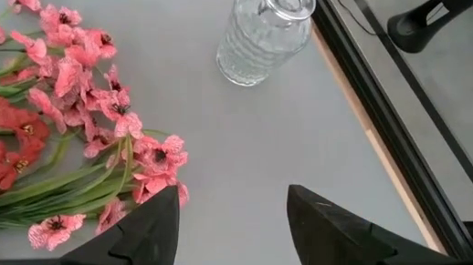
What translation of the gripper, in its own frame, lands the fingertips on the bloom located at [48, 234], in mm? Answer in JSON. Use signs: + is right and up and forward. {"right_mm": -111, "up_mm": -61, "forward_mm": 60}
